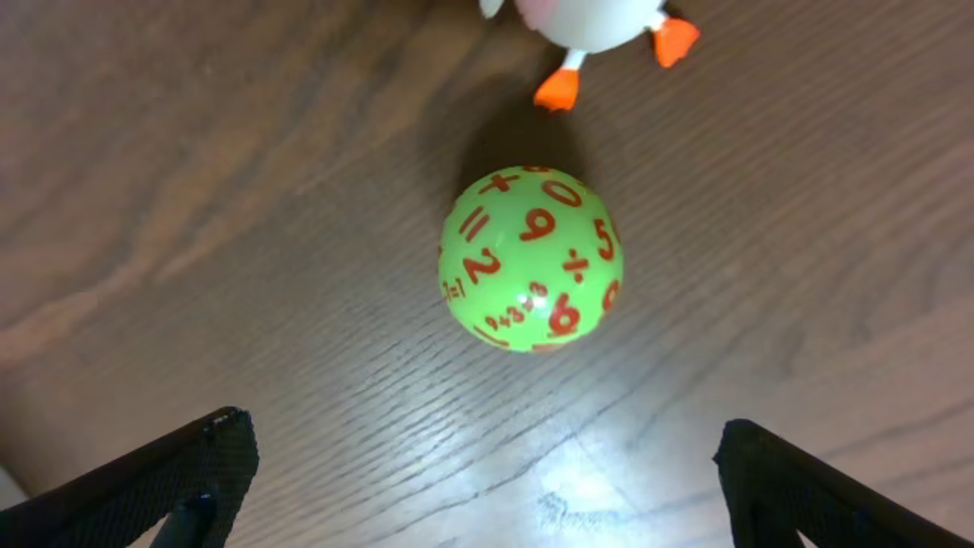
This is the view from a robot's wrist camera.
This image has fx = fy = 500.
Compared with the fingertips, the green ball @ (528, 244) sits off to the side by 0.5 inches right.
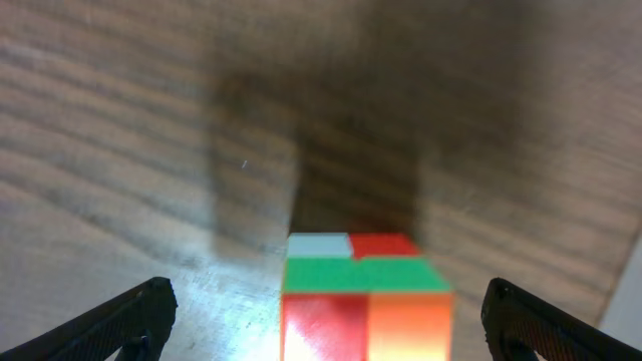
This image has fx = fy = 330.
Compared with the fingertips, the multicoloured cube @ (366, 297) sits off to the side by 0.5 inches right.
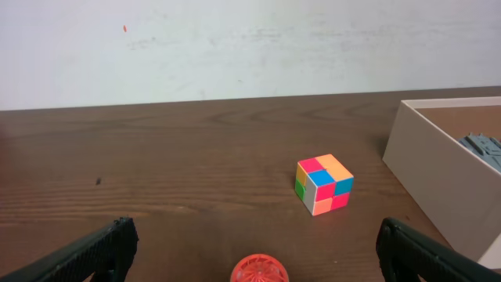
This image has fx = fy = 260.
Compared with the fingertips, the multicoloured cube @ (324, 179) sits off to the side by 3.3 inches right.
